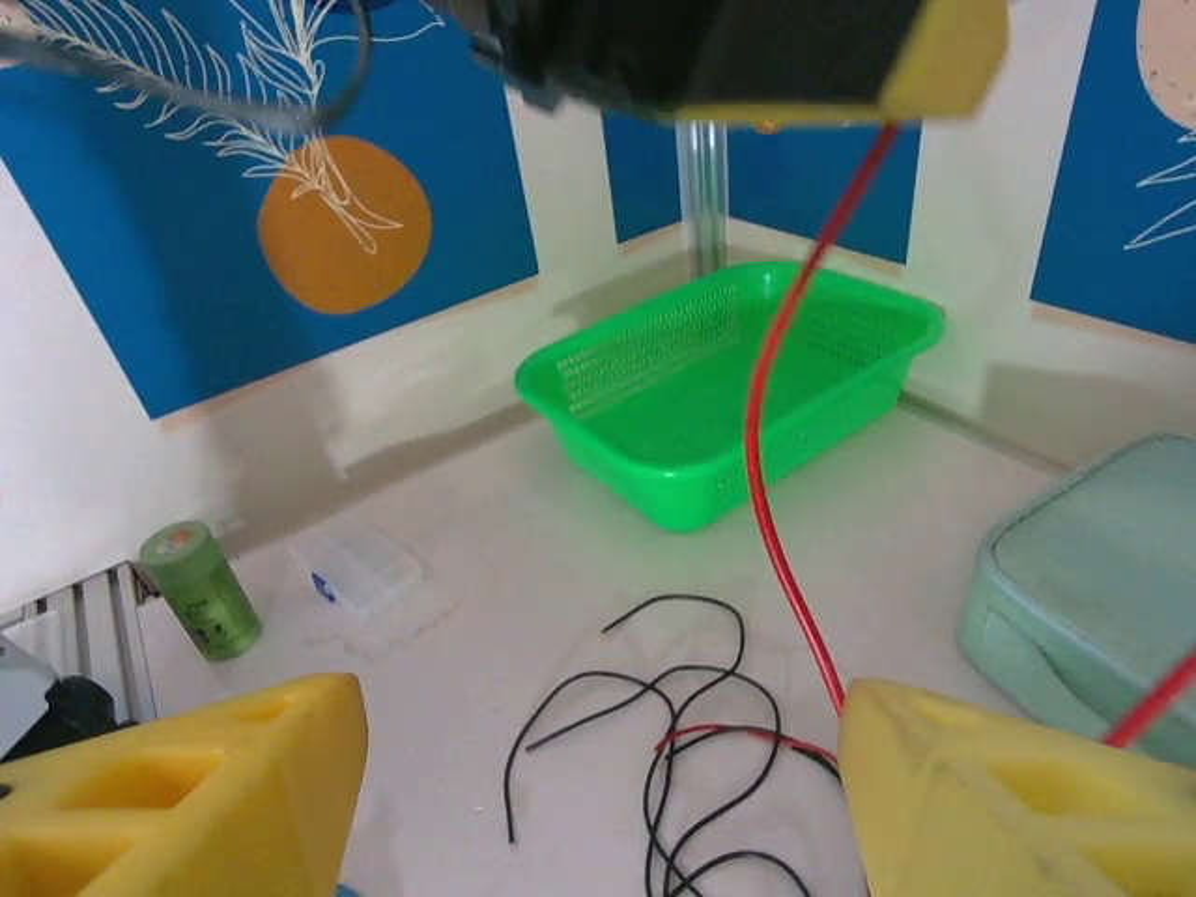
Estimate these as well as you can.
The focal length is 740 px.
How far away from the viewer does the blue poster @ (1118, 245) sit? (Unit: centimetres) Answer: Estimated at 55.3 cm.
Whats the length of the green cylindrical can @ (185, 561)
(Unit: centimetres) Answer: About 11.5 cm, I think.
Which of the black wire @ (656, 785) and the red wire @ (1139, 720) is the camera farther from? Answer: It's the black wire.
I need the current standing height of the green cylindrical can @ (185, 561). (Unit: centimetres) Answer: Its top is 10.8 cm up.
